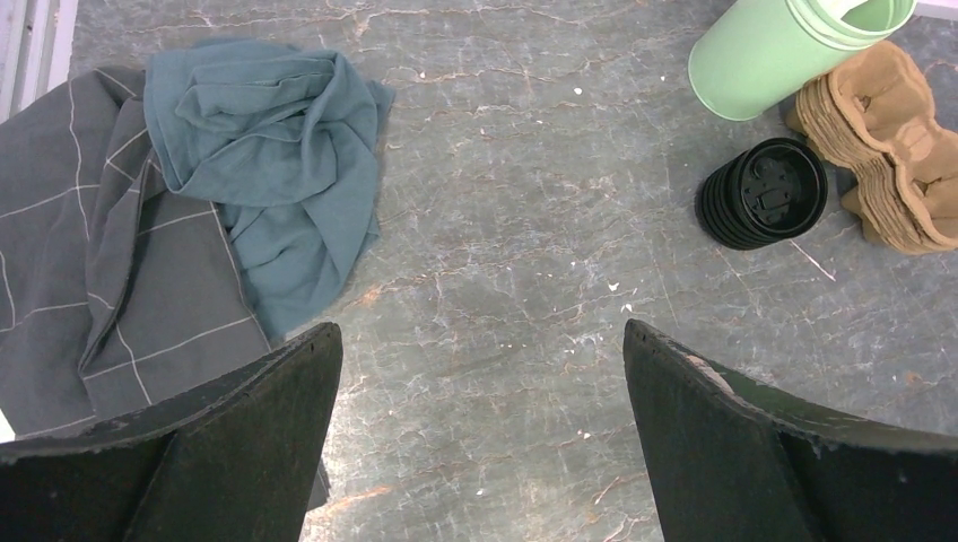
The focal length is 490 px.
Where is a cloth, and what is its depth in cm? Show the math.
Position in the image: (268, 113)
Endpoints: (247, 291), (274, 44)
Size in pixels = √((274 - 247)² + (291 - 44)²) = 248 px
Real size ≈ 19.5 cm
Distance = focal length · real size / size in pixels = 490 · 19.5 / 248 = 38.5 cm
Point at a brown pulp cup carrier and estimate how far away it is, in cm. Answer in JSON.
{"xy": [896, 129], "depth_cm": 46.5}
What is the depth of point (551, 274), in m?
0.47
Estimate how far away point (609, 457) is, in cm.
45.6
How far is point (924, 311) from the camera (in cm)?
53.7
